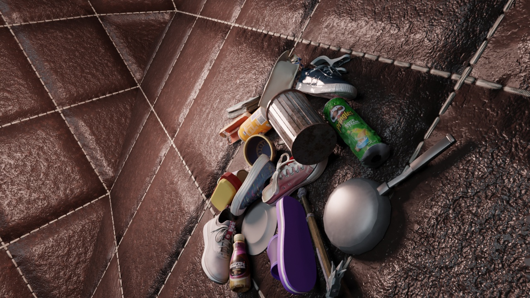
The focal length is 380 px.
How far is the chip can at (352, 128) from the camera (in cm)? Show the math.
Edges: (327, 103), (383, 163)
Physical size parallel to the image plane ≈ 20.1 cm
Size in pixels = √((383 - 327)² + (163 - 103)²) = 82 px
Distance from the camera = focal length × physical size / size in pixels = 380 × 20.1 / 82 = 93.1 cm
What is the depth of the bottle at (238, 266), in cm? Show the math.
Edges: (240, 233), (240, 292)
Physical size parallel to the image plane ≈ 17.4 cm
Size in pixels = 292 - 233 = 59 px
Distance from the camera = focal length × physical size / size in pixels = 380 × 17.4 / 59 = 112.1 cm
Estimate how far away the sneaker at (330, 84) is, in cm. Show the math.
Edges: (298, 80), (357, 91)
Physical size parallel to the image plane ≈ 16.7 cm
Size in pixels = √((357 - 298)² + (91 - 80)²) = 60 px
Distance from the camera = focal length × physical size / size in pixels = 380 × 16.7 / 60 = 105.8 cm
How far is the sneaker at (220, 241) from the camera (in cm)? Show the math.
Edges: (224, 208), (221, 284)
Physical size parallel to the image plane ≈ 23.7 cm
Size in pixels = √((224 - 221)² + (284 - 208)²) = 76 px
Distance from the camera = focal length × physical size / size in pixels = 380 × 23.7 / 76 = 118.5 cm
